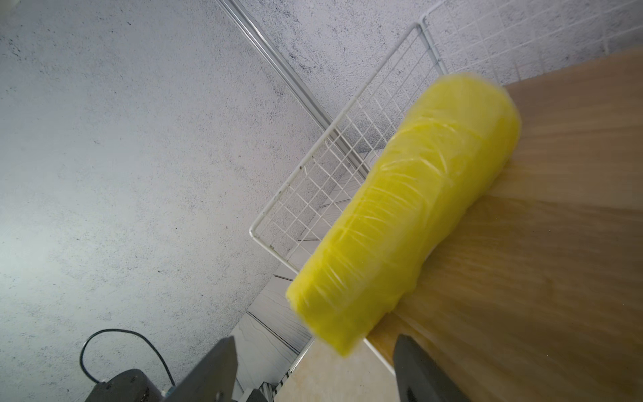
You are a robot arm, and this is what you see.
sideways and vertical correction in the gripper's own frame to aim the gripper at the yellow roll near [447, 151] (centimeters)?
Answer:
5.8 cm to the right, 6.6 cm up.
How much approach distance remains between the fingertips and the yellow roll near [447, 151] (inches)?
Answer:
About 1.6 in.
